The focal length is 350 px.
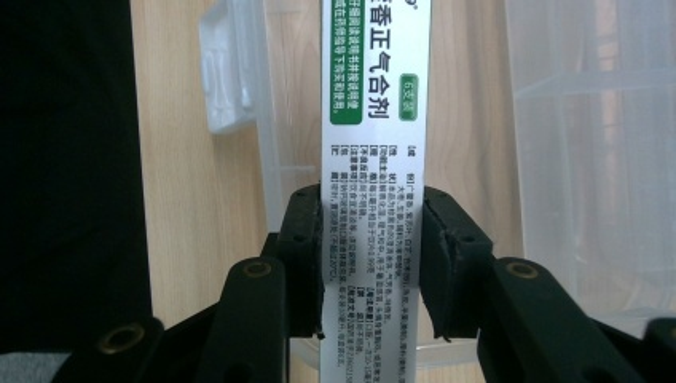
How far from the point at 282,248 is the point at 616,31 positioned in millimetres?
328

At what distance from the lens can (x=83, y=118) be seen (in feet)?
0.975

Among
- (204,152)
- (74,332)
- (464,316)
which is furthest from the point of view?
(74,332)

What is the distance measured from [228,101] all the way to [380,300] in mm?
140

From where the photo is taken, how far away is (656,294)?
0.273 meters

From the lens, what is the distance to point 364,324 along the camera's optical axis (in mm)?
101

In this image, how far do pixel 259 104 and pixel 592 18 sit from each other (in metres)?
0.272

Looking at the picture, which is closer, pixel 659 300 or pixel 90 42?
pixel 659 300

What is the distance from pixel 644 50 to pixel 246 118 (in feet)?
1.014

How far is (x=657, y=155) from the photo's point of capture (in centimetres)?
27.0

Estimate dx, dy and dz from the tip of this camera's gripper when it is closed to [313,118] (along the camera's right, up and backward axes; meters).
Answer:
(-0.026, 0.063, -0.146)

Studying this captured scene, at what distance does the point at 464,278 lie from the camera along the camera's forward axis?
0.246 feet

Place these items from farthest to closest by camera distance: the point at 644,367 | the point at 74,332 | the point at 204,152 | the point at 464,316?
1. the point at 74,332
2. the point at 204,152
3. the point at 464,316
4. the point at 644,367

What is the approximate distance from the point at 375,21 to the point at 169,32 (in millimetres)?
221

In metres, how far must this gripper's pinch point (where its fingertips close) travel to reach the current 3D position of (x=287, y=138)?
0.160

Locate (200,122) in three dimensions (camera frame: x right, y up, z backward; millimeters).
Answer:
(-101, 52, -255)

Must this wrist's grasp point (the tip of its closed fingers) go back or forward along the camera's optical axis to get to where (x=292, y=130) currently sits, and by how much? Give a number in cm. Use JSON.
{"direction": "forward", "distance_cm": 14.6}

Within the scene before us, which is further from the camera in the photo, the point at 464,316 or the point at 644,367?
the point at 464,316

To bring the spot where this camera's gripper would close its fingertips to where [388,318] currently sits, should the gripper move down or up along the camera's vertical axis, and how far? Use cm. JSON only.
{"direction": "down", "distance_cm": 2.8}

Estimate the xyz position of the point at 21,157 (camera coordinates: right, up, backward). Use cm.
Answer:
(-26.9, 3.0, -29.3)

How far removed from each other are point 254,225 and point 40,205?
7.64 inches

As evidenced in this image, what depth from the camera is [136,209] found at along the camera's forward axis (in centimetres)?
29.4

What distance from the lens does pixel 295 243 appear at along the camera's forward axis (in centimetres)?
7.5

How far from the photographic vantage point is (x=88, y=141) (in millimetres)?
297

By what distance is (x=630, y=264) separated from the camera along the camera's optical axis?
27.2 cm

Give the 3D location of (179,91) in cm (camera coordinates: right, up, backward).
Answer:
(-11.5, 7.4, -25.3)

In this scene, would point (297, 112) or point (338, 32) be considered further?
point (297, 112)
